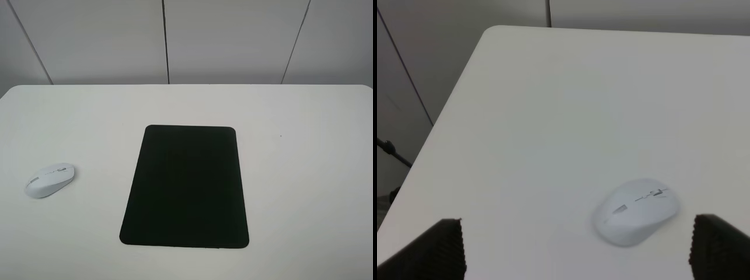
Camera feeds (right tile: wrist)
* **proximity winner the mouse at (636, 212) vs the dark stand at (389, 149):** The mouse.
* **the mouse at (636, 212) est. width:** 0.065 m.
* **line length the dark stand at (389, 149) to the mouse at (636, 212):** 0.684 m.
